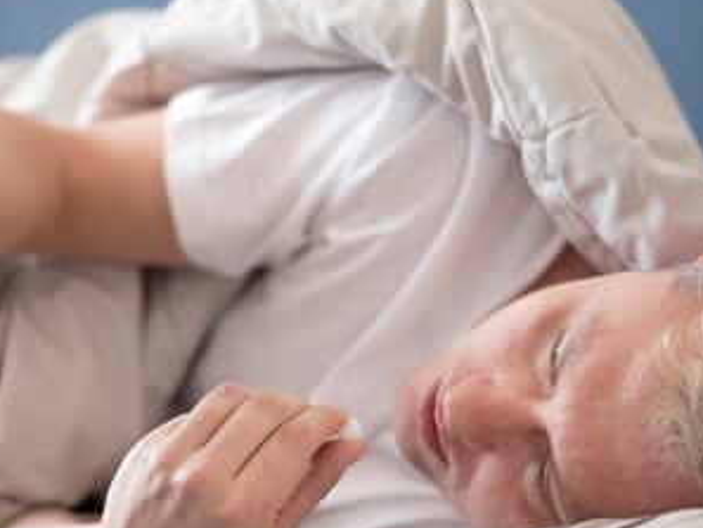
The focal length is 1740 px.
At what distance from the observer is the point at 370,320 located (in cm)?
133

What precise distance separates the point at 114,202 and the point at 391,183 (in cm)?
21

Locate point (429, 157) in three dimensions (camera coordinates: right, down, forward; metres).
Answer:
(0.06, -0.08, 1.31)

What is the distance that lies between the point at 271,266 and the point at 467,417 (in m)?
0.40

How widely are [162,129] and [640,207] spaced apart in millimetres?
402

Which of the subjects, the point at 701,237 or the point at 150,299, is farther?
the point at 150,299

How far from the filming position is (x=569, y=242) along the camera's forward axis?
1288mm

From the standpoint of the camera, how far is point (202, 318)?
141 centimetres

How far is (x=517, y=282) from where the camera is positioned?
1279 mm

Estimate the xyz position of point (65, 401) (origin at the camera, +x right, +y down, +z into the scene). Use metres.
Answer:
(-0.22, 0.10, 1.31)

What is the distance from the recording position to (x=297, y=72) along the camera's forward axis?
139 cm

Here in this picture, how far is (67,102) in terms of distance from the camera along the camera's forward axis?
162cm

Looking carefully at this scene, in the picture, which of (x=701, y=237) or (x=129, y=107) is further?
(x=129, y=107)

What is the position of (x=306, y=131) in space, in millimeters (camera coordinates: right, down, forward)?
(-35, -102, 1341)

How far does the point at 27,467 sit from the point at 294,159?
12.1 inches

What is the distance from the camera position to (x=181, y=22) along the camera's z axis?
1.41 metres

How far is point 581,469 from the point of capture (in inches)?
39.2

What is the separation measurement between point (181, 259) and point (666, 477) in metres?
0.50

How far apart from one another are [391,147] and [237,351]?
22 centimetres

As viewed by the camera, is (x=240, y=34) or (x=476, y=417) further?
(x=240, y=34)

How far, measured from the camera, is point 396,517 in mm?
1246
